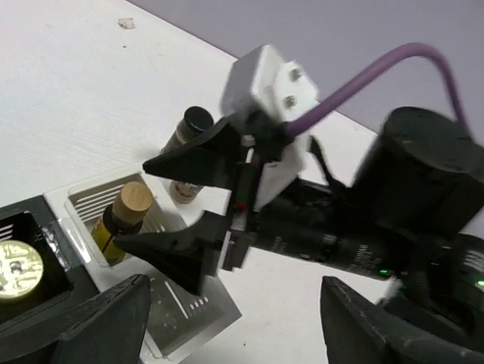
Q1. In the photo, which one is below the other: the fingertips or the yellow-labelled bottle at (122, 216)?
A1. The fingertips.

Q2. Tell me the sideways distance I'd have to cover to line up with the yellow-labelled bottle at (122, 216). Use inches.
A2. 4.0 in left.

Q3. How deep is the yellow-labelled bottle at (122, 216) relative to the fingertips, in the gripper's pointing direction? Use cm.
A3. 14.1 cm.

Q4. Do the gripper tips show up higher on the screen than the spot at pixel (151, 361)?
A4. Yes.

